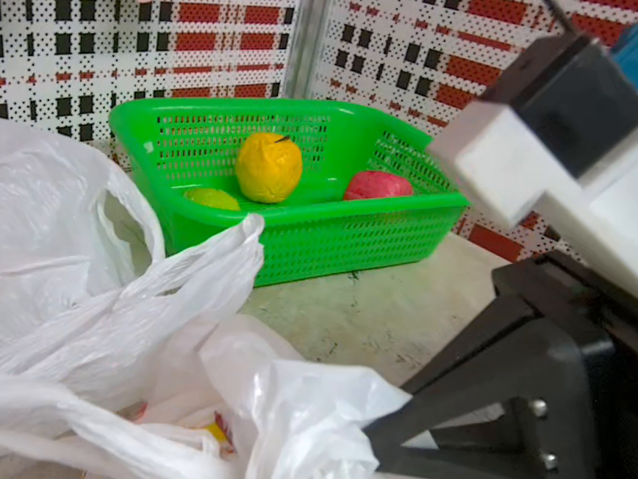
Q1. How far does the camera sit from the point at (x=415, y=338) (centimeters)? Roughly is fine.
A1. Roughly 48 centimeters.

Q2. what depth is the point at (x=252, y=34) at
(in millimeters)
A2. Around 766 millimeters.

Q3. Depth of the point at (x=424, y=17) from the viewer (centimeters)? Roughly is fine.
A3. Estimated at 75 centimeters.

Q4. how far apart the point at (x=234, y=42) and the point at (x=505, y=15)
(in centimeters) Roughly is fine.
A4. About 34 centimeters, straight-line.

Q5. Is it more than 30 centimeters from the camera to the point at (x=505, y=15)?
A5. Yes

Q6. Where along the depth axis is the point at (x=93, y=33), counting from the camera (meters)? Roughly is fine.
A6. It's about 0.57 meters away.

